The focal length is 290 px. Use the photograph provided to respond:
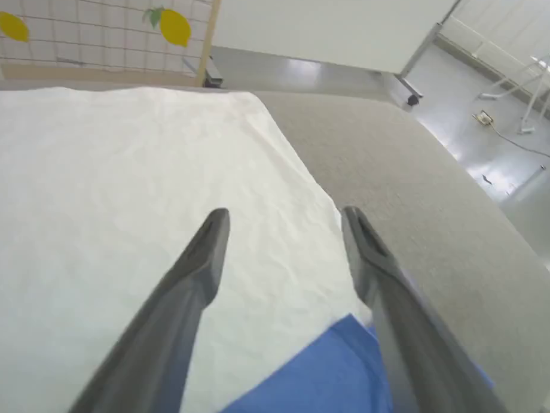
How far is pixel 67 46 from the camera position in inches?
25.98

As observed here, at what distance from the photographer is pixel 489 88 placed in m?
2.456

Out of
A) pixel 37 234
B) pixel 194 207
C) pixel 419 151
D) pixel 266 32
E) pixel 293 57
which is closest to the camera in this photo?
pixel 37 234

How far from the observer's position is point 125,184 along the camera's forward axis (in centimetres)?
22.7

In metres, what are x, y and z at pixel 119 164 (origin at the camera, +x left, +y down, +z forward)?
(0.126, -0.035, 0.236)

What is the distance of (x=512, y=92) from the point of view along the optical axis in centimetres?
261.7

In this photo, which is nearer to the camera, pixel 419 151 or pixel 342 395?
pixel 342 395

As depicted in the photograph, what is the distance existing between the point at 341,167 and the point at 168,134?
0.647 ft

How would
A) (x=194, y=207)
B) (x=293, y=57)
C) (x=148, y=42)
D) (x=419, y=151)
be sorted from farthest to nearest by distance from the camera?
(x=293, y=57), (x=148, y=42), (x=419, y=151), (x=194, y=207)

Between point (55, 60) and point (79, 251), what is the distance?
0.736 m

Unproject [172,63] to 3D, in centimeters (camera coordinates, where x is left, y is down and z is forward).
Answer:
(28.7, -40.0, 80.5)

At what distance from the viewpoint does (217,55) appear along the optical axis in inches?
43.58

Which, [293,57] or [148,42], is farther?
[293,57]

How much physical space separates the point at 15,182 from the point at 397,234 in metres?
0.336

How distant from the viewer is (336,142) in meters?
0.390

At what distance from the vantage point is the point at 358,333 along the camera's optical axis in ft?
0.714

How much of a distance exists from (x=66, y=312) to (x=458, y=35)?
3554 millimetres

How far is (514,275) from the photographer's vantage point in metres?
0.367

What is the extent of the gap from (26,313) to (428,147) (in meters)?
0.561

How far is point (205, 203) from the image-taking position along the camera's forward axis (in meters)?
0.245

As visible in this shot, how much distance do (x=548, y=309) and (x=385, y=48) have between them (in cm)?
136.7

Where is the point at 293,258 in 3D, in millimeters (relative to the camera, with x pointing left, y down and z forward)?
(-15, 42, 245)

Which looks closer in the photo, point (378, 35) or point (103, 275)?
point (103, 275)
